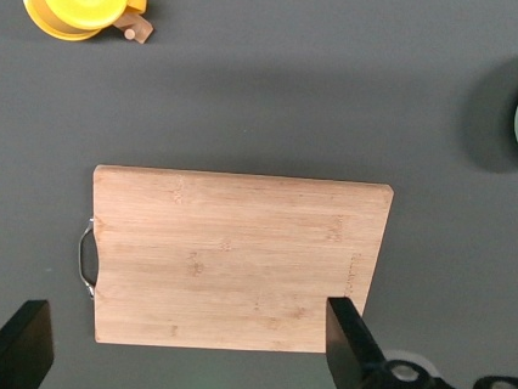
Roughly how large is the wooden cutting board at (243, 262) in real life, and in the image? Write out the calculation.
True span ≈ 32.9 cm
Opposite edges: (97, 253), (374, 271)
Span in the image = √((374 - 97)² + (271 - 253)²) = 278 px
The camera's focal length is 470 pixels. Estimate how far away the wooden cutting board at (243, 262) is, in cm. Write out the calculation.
Distance from the camera = focal length × true span / span in the image = 470 × 32.9 / 278 = 55.6 cm
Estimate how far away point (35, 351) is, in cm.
13.8
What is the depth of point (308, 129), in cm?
51.1
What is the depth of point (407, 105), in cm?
50.6
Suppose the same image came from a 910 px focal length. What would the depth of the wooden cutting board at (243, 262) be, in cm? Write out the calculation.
Distance from the camera = focal length × true span / span in the image = 910 × 32.9 / 278 = 107.7 cm
